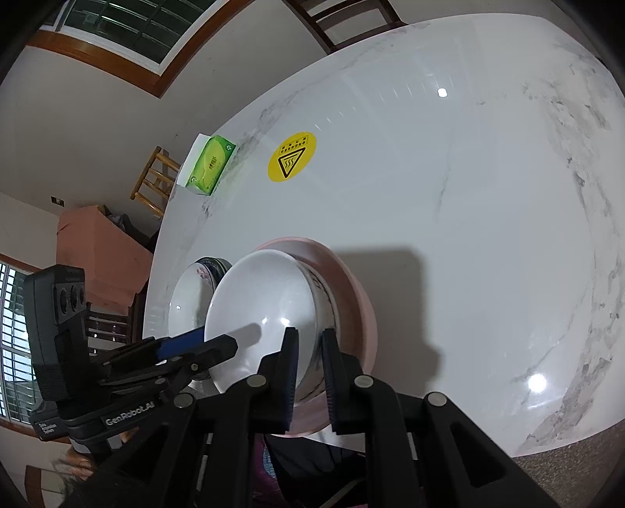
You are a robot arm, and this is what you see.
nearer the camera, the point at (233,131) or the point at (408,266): the point at (408,266)
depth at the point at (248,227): 14 in
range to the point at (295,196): 12 in
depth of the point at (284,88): 18 in
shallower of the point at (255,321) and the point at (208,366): the point at (208,366)
